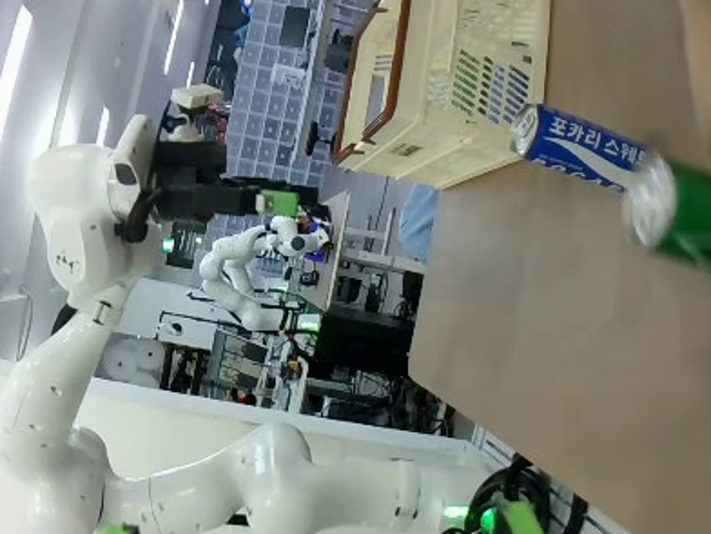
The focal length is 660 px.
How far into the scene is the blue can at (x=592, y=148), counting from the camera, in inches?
Somewhere near 20.5 inches.
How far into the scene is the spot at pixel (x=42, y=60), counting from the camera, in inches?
Somewhere near 129.1 inches.
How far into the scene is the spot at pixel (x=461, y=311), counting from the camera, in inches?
Somewhere near 38.1 inches.
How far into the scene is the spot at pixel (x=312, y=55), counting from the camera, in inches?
Somewhere near 244.4 inches.
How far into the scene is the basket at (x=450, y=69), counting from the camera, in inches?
Somewhere near 30.4 inches.
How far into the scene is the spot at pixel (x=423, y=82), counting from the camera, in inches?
Somewhere near 30.1 inches.
